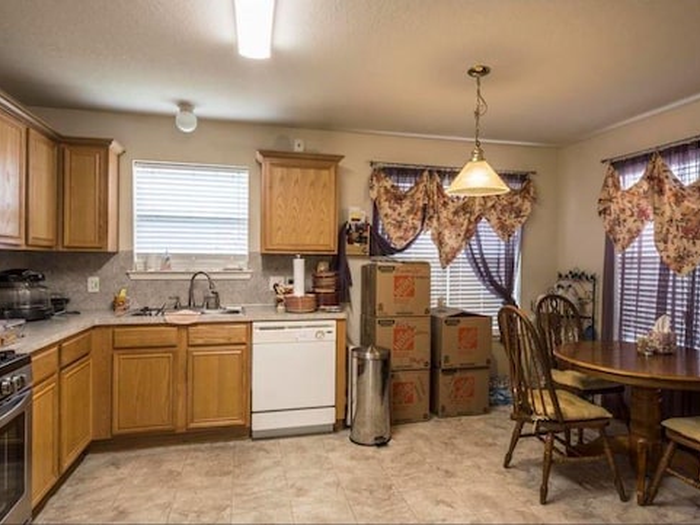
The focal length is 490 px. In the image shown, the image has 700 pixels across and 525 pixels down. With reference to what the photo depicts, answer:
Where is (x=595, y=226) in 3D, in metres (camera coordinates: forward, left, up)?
(4.16, -2.14, 0.32)

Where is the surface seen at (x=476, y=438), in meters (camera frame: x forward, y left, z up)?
(3.49, -0.92, -1.27)

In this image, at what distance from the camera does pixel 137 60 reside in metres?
2.85

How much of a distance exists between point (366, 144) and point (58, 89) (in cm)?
229

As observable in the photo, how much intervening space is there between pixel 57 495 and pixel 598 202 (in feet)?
14.1

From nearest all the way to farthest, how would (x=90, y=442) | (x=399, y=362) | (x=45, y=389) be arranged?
1. (x=45, y=389)
2. (x=90, y=442)
3. (x=399, y=362)

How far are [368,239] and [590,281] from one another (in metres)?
1.99

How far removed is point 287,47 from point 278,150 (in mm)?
1430

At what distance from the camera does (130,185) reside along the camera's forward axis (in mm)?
3888

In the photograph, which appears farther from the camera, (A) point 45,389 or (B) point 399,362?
(B) point 399,362

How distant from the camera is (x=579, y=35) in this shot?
7.96ft

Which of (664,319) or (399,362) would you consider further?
(399,362)

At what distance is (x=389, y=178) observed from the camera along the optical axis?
14.0ft

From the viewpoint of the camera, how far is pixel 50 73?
3.06 meters

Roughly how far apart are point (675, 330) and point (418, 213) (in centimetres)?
214

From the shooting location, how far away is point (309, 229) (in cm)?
386

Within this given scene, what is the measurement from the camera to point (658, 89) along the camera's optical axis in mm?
3094

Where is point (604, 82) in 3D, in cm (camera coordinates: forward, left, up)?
(301, -160, 114)

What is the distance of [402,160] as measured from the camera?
171 inches

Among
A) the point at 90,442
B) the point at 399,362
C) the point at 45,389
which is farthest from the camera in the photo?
the point at 399,362

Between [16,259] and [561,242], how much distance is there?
14.9 ft

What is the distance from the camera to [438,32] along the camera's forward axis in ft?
7.99

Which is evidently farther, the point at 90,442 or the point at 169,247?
the point at 169,247
